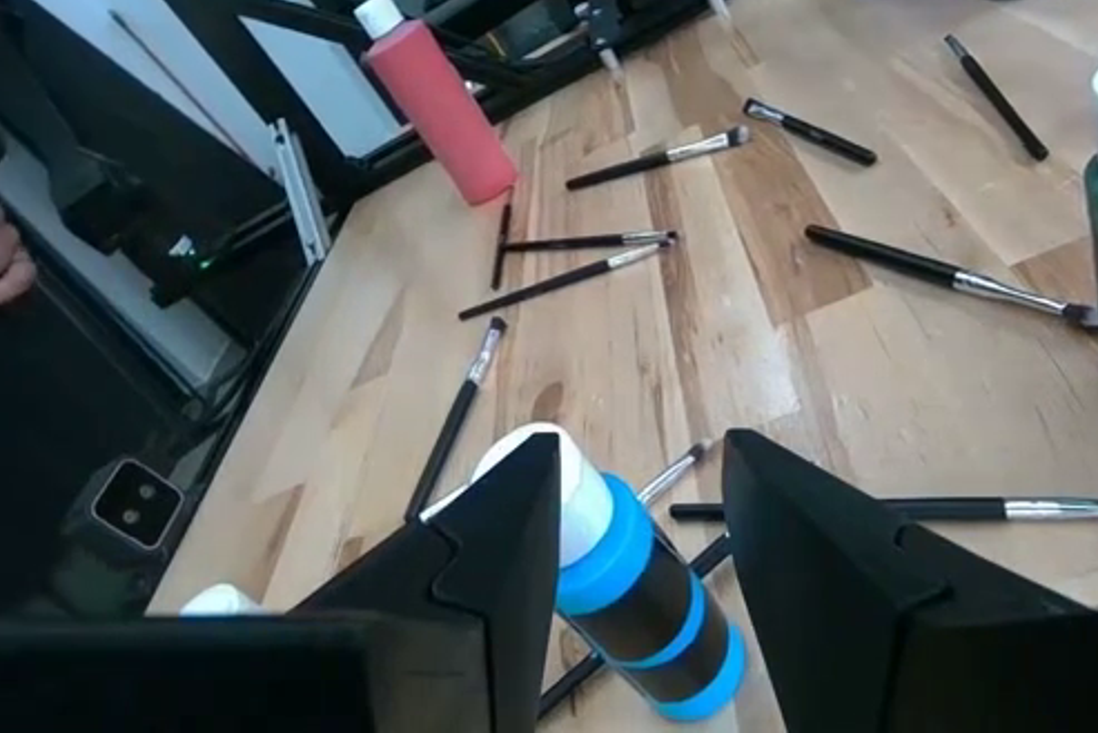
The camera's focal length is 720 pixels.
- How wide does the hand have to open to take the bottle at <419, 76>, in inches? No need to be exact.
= 2
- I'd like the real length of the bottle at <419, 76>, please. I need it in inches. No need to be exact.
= 6
